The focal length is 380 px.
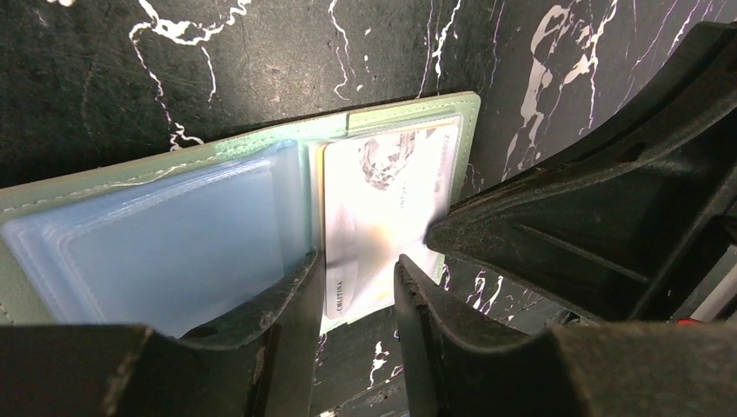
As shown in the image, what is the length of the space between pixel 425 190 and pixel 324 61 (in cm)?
6.7

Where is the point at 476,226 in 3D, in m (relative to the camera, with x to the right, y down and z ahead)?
(0.047, 0.006, 0.152)

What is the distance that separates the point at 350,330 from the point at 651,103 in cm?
15.6

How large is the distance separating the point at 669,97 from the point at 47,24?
0.17 metres

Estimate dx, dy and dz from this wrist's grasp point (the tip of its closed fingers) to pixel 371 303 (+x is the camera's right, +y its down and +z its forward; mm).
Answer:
(7, 26, 31)

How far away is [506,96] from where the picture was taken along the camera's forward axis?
0.16 meters

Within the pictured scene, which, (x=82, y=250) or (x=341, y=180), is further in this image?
(x=341, y=180)

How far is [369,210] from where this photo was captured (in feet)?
0.48

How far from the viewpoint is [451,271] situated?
0.704ft

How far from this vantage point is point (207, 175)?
4.29 inches

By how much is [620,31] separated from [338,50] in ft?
0.52

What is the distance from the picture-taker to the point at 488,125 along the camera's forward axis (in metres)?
0.17

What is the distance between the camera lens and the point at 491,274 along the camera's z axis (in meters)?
0.24

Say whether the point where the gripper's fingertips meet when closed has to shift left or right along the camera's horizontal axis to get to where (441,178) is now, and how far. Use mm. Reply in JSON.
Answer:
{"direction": "right", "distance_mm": 35}

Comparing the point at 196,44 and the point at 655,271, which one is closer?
the point at 196,44

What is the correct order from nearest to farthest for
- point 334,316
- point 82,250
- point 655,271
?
point 82,250 → point 655,271 → point 334,316

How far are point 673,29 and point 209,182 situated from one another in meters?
0.26

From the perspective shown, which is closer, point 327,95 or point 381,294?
point 327,95

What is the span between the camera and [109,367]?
3.2cm

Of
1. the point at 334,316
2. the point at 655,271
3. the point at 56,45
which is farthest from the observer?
the point at 334,316

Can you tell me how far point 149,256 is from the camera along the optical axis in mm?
112

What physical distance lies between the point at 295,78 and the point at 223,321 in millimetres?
70

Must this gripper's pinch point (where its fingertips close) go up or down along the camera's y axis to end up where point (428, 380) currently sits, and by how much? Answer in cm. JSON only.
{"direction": "down", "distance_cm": 1.7}

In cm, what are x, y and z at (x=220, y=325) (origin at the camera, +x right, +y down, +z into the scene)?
(-2.8, 2.3, 7.5)

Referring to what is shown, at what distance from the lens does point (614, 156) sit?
0.397 ft

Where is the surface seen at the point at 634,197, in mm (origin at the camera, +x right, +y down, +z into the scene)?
(92, -5, 125)

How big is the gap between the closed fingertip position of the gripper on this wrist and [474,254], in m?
0.05
